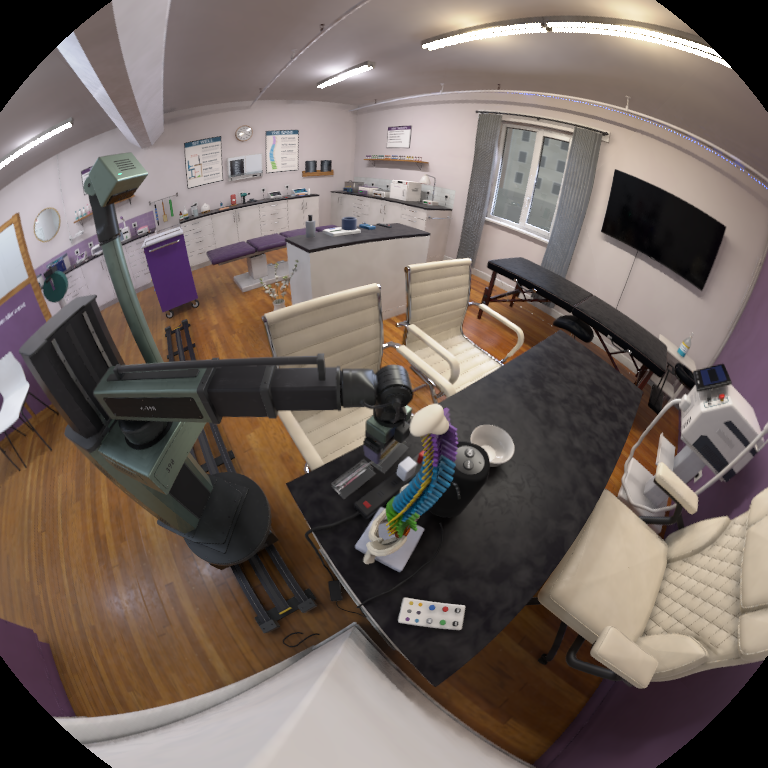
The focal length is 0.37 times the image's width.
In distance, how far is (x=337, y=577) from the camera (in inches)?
37.92

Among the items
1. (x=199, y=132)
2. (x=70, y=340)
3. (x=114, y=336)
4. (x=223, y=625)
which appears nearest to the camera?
(x=70, y=340)

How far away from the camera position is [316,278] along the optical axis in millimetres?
1878

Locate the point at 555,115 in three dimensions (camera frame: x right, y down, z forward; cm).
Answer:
(193.0, -302.2, 171.8)

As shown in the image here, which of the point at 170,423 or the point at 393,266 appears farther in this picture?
the point at 393,266

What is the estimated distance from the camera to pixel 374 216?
4.10 meters

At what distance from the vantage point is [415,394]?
6.292 ft

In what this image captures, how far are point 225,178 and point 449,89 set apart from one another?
372.7cm

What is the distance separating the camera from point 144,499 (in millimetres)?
641

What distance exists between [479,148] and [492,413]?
3.68m

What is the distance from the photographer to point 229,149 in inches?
117.88

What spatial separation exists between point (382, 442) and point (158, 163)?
522.1 centimetres

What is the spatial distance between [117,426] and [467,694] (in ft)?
5.23

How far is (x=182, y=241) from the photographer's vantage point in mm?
2105

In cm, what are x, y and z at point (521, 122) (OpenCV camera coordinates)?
(162.9, -309.9, 204.4)

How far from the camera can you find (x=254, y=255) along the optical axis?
2794 millimetres

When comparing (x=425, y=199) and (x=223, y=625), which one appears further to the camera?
(x=425, y=199)

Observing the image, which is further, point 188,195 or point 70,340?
point 188,195

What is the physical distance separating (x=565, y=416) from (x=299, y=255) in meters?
1.92

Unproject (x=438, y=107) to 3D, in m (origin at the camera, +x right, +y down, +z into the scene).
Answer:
(0.797, -4.045, 2.681)

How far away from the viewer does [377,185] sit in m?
4.39

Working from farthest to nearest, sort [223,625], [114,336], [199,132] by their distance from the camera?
[199,132] > [114,336] > [223,625]

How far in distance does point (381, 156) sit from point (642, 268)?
4.32 m
